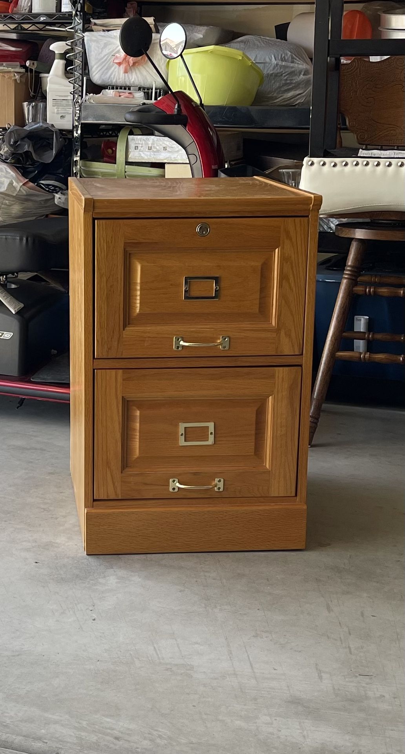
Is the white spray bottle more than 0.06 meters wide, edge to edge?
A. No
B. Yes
B.
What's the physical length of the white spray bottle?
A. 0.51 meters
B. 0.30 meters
B.
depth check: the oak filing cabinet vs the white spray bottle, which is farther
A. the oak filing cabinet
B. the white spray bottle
B.
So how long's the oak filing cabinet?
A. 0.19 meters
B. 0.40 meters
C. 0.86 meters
C.
